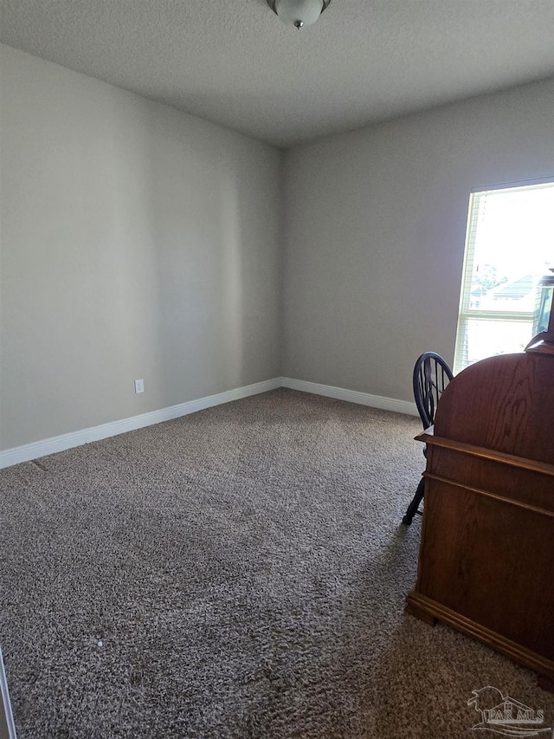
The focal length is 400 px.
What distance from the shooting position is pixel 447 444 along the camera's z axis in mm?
1297

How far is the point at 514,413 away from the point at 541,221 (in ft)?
7.99

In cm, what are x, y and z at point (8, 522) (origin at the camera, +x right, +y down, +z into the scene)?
(-139, 79, 205)

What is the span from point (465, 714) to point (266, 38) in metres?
3.12

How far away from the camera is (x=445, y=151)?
3191 mm

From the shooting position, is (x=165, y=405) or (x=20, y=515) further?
(x=165, y=405)

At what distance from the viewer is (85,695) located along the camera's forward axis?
1197mm

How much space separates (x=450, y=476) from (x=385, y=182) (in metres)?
3.03

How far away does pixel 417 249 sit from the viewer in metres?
3.47

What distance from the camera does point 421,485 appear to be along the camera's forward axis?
6.35 feet

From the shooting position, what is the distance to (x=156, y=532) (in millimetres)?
1991

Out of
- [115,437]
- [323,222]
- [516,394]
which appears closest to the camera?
[516,394]

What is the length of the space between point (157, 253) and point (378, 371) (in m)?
2.29

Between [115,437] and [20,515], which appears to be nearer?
[20,515]

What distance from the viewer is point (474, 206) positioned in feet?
10.4

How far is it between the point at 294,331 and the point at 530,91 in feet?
9.05

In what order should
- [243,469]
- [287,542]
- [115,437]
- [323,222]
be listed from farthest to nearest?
[323,222] > [115,437] > [243,469] > [287,542]

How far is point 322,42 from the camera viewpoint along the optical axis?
2.28 m

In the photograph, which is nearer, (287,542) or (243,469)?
(287,542)

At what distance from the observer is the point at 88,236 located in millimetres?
2871

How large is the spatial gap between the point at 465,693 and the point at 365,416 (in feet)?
8.36

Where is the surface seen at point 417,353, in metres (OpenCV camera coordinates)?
(1.28, -0.14, 3.61)

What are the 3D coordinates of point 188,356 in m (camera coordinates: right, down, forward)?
(-0.82, -0.12, 3.68)
